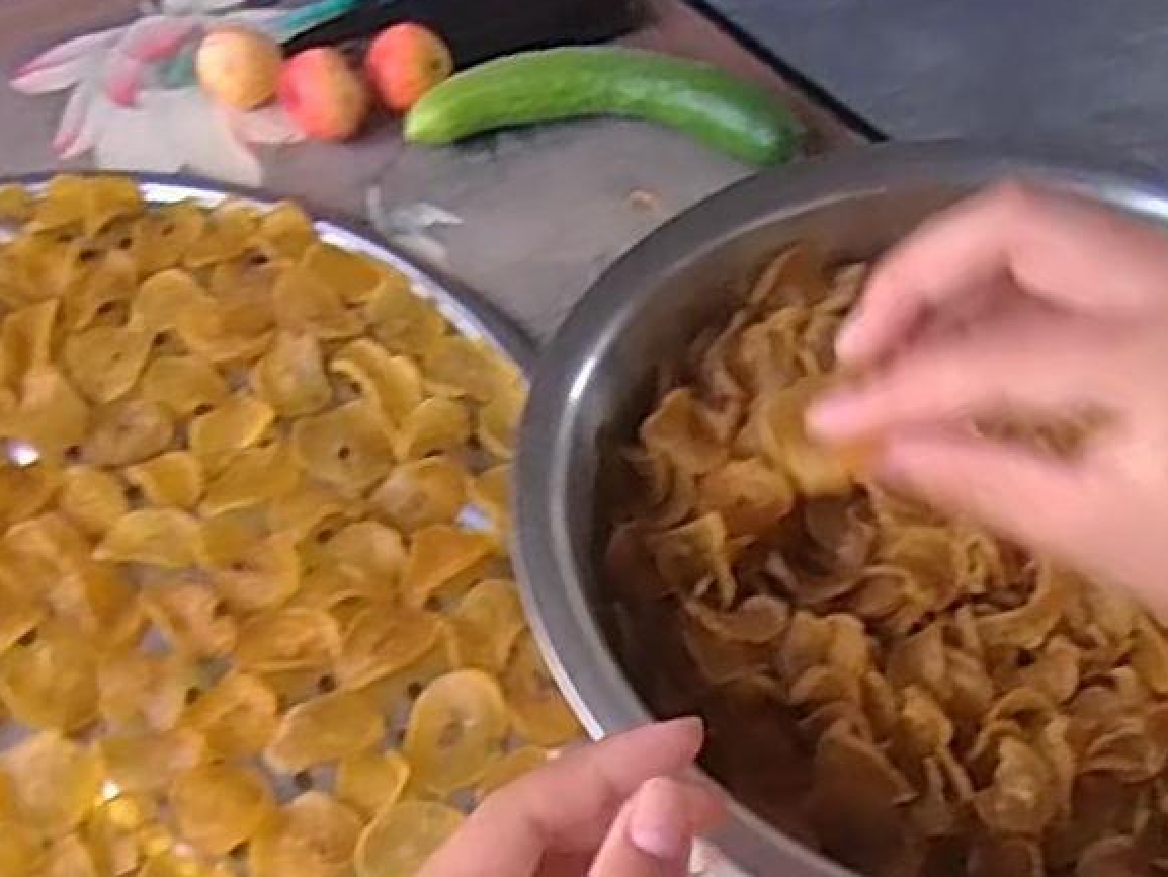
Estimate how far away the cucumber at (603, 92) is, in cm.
62.0
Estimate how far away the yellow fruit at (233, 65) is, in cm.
65.2
